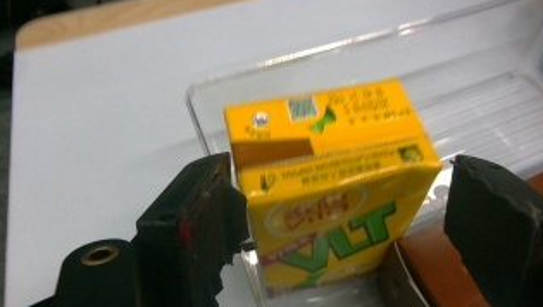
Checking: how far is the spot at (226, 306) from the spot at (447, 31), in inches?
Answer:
~11.2in
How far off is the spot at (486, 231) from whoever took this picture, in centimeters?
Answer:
~7.8cm
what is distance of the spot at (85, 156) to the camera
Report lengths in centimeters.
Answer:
~27.1cm
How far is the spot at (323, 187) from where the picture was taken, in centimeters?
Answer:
~11.1cm
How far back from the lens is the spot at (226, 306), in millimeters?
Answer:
~202mm
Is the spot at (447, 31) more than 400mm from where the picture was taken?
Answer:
No
